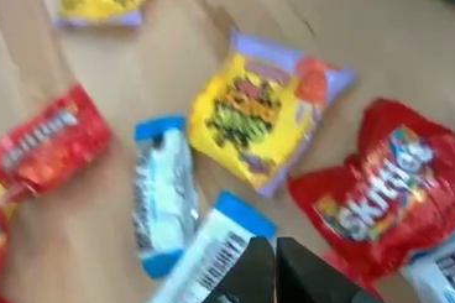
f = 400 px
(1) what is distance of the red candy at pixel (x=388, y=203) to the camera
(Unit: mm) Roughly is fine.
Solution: 170 mm
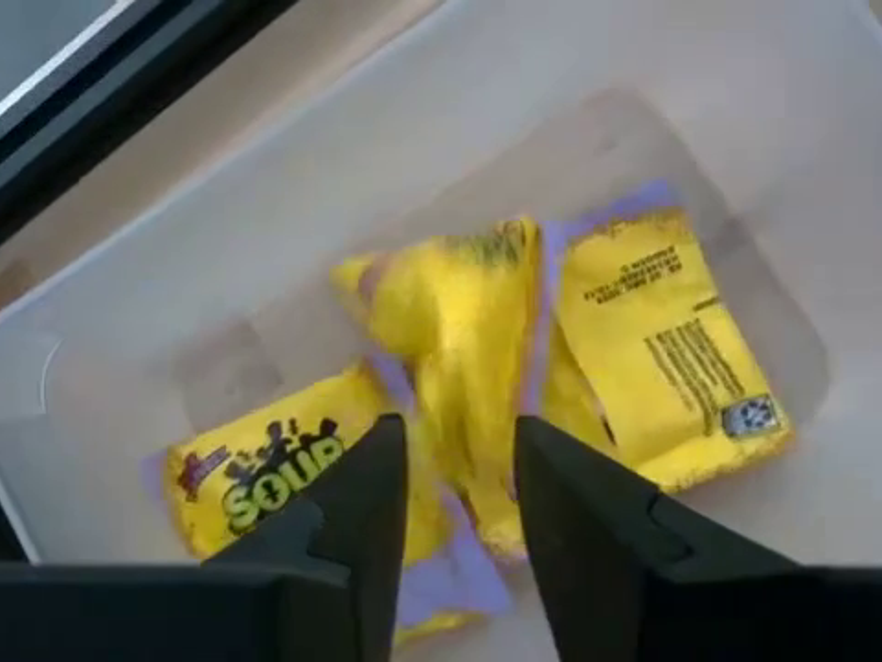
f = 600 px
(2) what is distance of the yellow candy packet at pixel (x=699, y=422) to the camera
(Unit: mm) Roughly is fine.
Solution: 146 mm
